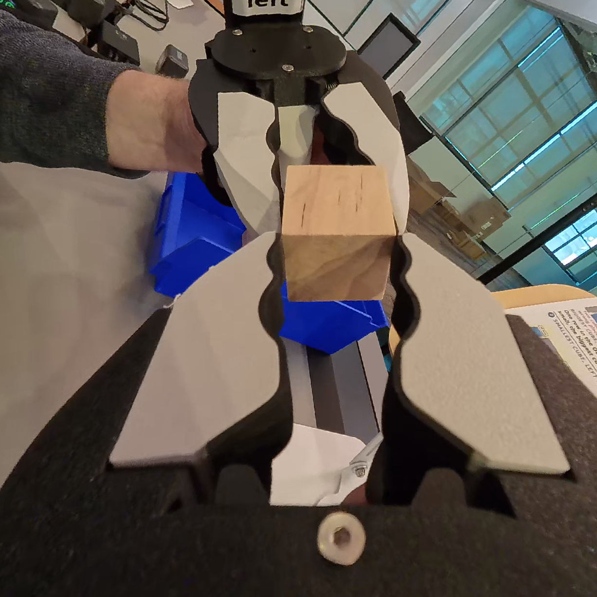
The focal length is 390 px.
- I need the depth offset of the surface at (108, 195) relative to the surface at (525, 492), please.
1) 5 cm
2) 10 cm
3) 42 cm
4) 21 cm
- 3
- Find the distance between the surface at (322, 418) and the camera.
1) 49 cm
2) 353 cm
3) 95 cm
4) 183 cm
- 1
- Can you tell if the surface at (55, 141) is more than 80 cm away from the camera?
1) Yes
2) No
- 2
